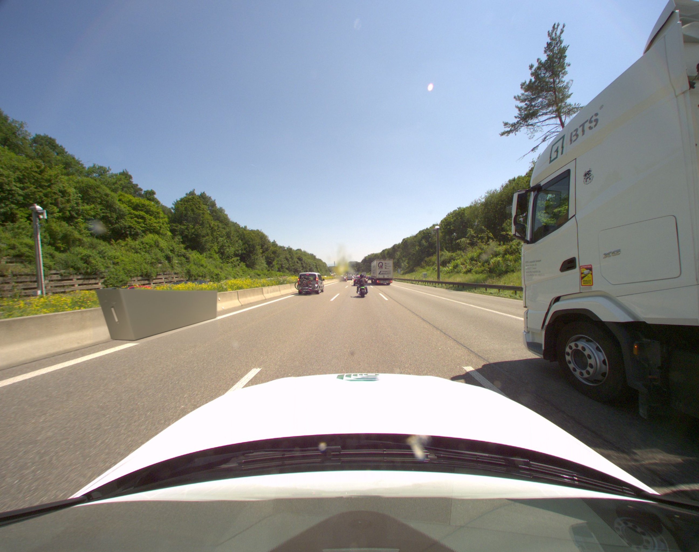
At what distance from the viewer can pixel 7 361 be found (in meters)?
4.52

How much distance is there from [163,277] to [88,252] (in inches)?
411

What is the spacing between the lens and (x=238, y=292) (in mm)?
13604

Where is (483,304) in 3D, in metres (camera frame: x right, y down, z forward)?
(6.34, 1.47, 12.89)

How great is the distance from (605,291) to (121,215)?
181 feet

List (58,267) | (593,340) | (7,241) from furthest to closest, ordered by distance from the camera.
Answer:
1. (58,267)
2. (7,241)
3. (593,340)

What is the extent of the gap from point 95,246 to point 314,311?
35065mm

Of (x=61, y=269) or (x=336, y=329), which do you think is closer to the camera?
(x=336, y=329)

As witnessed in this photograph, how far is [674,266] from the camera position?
2261 millimetres

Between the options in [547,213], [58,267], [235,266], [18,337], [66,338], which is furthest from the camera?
[235,266]

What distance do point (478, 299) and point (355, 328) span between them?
11.5 m

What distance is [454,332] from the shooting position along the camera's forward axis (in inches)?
267

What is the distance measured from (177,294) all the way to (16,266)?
25.8 m

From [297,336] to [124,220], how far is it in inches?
1962

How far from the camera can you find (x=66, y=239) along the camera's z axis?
2748 cm

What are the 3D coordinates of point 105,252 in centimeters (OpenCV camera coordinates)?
(-2948, -256, 3095)

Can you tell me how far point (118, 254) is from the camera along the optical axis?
32599mm

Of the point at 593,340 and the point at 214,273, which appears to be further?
the point at 214,273

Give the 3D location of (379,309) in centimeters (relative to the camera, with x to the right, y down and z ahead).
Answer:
(109, 154, 1153)

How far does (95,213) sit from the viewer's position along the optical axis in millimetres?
35669

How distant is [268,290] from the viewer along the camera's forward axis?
1813 cm

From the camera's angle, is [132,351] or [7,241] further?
[7,241]

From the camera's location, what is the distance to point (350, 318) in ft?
30.3
